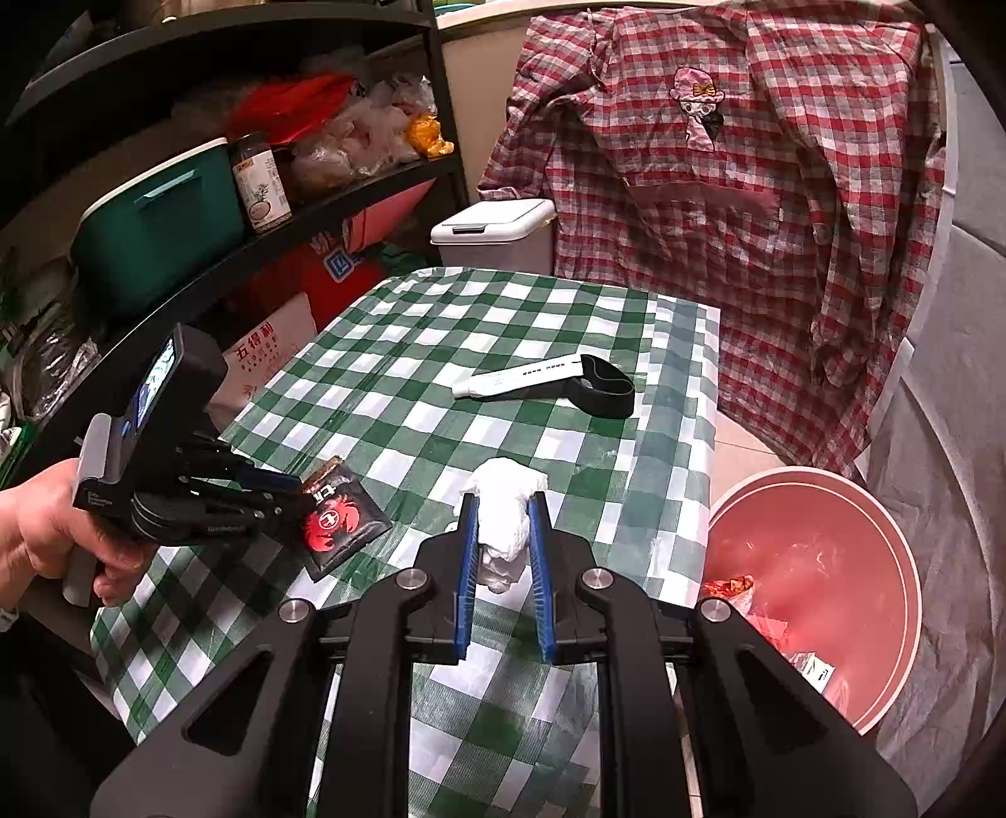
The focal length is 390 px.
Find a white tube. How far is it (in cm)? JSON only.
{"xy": [564, 367], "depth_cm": 31.9}
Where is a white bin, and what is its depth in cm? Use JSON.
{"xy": [490, 234], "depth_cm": 61.7}
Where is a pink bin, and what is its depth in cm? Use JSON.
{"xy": [808, 540], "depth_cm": 28.9}
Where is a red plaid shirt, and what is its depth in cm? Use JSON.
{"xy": [749, 160], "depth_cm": 40.3}
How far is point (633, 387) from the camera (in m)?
0.294
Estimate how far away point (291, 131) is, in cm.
41.6
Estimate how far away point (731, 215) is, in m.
0.477
